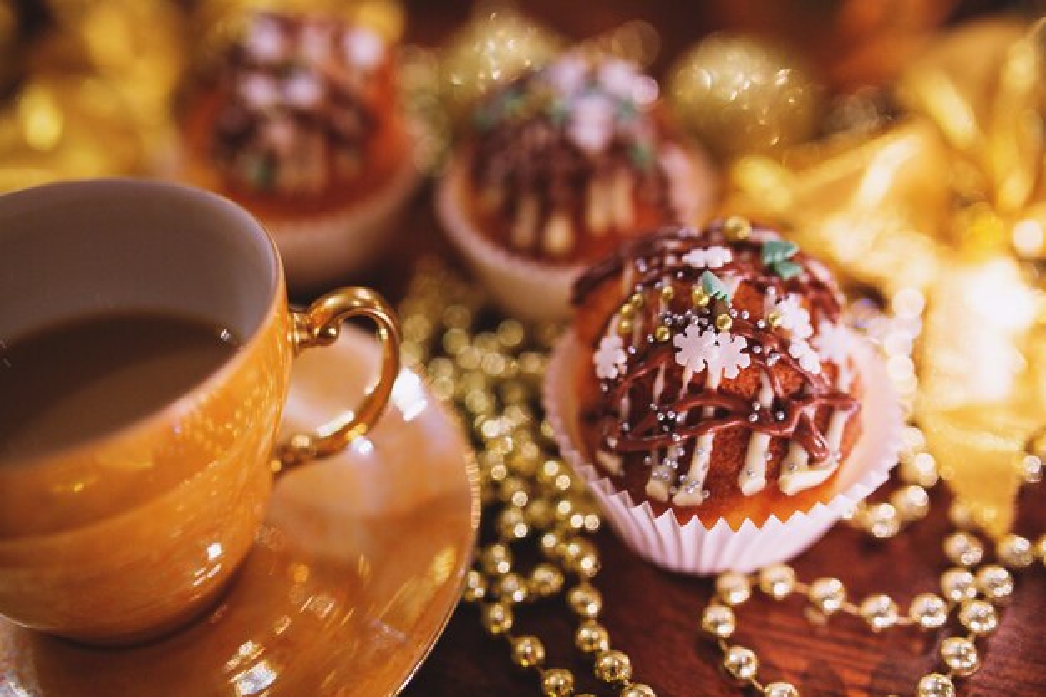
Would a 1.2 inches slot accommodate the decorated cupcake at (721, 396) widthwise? No
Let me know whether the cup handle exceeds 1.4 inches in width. No
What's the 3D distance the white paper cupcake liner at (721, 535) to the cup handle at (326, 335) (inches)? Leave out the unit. 4
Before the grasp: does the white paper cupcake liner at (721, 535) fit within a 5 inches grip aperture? Yes
